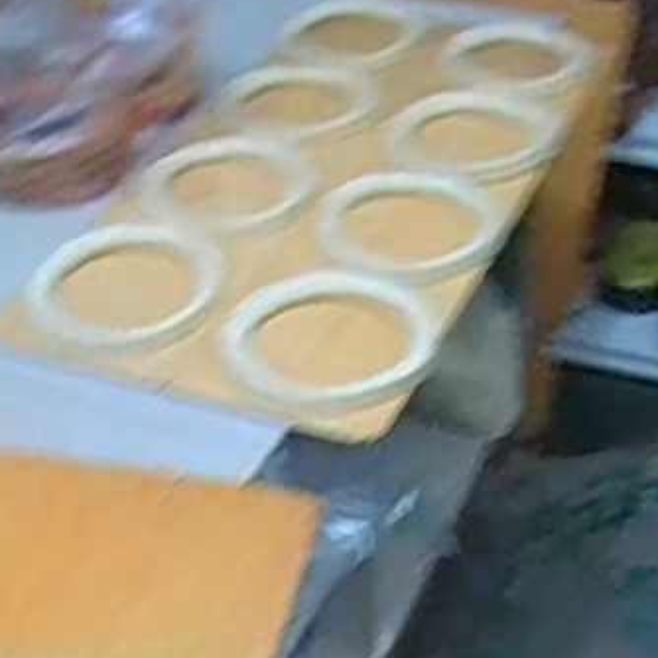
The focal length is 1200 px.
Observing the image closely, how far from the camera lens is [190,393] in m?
1.056

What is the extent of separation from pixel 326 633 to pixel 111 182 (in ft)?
2.114

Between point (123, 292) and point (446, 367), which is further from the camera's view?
point (446, 367)

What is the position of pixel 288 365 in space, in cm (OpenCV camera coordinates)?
(-3.6, 3.3, 106.6)

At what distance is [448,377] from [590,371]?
1.647 ft

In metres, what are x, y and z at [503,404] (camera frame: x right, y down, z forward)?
(0.271, 0.118, 1.866)

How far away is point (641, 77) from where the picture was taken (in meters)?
2.421

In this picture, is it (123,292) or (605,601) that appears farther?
(605,601)

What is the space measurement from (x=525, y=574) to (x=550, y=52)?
2.428 feet

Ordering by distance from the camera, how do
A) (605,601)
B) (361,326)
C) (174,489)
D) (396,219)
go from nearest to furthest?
1. (174,489)
2. (361,326)
3. (396,219)
4. (605,601)

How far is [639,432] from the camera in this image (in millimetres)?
2222

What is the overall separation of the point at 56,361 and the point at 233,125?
1.427 feet

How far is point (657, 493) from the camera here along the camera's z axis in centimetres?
204.5

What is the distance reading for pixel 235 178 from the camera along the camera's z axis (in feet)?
4.391

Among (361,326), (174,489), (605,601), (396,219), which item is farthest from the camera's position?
(605,601)

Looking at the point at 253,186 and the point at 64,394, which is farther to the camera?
the point at 253,186

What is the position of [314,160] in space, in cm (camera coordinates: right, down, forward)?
(-1.6, -18.1, 132.2)

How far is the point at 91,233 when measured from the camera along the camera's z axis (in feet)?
4.193

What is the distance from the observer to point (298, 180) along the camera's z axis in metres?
1.327

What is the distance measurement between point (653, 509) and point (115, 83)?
3.895 ft

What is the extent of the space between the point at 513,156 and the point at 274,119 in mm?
302

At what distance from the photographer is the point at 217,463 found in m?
0.990

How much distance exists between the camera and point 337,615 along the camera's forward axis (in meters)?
1.555
